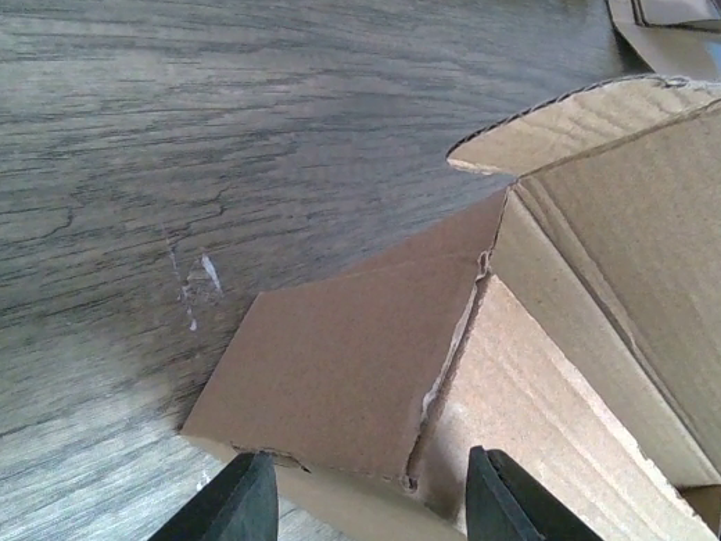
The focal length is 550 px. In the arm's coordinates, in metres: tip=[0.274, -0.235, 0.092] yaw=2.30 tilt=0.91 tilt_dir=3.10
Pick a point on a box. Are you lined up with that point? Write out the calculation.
Box: at (599, 322)
Where the gripper would land if it went straight down: (372, 483)
Gap right in the image ~ 0.084 m
Gap up in the image ~ 0.032 m
Image right, in the arm's axes = (cos(yaw), sin(yaw)) = (cos(2.30), sin(2.30)) = (-0.666, 0.746)
Image up, in the arm's axes = (-sin(yaw), cos(yaw)) = (-0.746, -0.666)
Move = gap right * image right + gap up * image up = 0.084 * (-0.666, 0.746) + 0.032 * (-0.746, -0.666) = (-0.080, 0.041) m
New position = tip + move = (0.274, -0.235) + (-0.080, 0.041) = (0.194, -0.194) m
Distance to move = sqrt((-0.080)**2 + 0.041**2) = 0.090 m
Lined up (within 0.02 m)? 0.090 >= 0.02, so no
